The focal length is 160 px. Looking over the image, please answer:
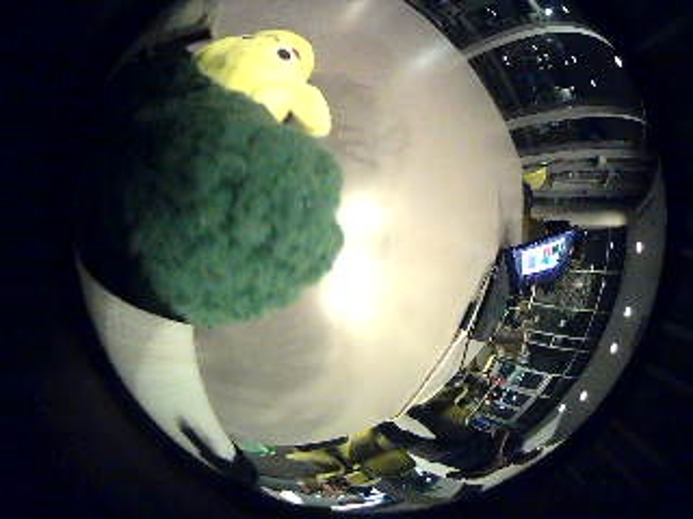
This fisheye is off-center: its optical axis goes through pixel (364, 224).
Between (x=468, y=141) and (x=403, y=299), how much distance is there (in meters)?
0.300

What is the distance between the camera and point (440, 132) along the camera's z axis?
208 mm

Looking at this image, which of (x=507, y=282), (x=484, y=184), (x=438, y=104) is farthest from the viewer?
(x=507, y=282)

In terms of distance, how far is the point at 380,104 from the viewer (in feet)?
0.491

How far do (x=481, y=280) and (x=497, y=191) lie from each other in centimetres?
23.4

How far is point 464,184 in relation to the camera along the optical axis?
0.244m

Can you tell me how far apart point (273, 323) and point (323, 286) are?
50mm

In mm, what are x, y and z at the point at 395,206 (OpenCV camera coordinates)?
(28, -11, 160)

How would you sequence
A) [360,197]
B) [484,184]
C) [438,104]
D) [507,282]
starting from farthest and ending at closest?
[507,282]
[484,184]
[438,104]
[360,197]

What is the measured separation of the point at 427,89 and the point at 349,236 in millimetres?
246

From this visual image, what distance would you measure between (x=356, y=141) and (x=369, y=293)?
0.139m

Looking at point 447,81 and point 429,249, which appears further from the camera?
point 447,81

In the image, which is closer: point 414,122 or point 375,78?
point 375,78

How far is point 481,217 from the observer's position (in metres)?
0.289

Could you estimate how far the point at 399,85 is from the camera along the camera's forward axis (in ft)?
0.546

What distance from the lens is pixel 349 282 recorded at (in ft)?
0.440

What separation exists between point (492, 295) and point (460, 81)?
0.544 meters

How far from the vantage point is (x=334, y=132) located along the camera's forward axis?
0.410ft

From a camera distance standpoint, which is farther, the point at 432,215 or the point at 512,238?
the point at 512,238

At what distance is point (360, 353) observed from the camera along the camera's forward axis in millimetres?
140

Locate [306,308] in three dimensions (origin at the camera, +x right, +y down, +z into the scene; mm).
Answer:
(-48, 72, 113)

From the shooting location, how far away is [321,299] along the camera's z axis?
12.0 centimetres

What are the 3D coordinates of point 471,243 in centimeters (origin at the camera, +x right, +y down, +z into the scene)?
(18.7, 4.6, 26.1)
